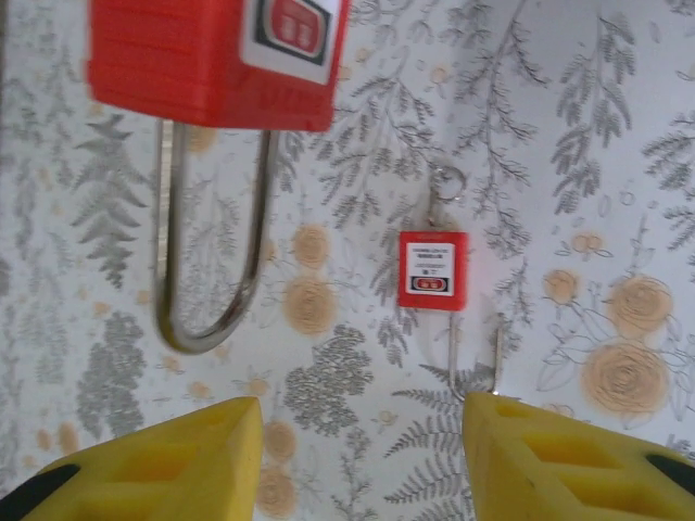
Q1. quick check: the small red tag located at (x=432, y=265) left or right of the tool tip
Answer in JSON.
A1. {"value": "right"}

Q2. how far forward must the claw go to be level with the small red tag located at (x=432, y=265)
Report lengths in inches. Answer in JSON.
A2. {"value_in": 5.9}

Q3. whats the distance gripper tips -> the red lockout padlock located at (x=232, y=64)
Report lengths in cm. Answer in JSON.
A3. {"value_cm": 7.4}

